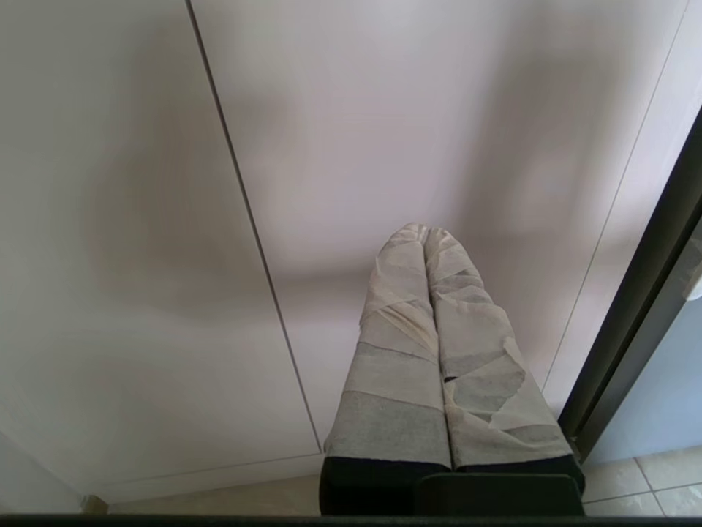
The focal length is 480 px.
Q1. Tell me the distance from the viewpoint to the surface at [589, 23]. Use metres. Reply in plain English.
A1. The camera is separated from the surface at [589, 23] by 0.454 metres.

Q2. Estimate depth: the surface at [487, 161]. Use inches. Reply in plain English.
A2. From the lens, the surface at [487, 161] is about 21.8 inches away.

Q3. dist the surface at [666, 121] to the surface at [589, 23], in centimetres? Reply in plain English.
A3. The distance from the surface at [666, 121] to the surface at [589, 23] is 17.8 centimetres.

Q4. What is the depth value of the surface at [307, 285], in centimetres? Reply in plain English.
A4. Seen from the camera, the surface at [307, 285] lies at a depth of 67.1 centimetres.

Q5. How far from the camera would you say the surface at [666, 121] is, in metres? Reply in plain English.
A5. Looking through the camera, the surface at [666, 121] is about 0.544 metres away.

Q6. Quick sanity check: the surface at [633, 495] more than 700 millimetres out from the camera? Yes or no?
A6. yes

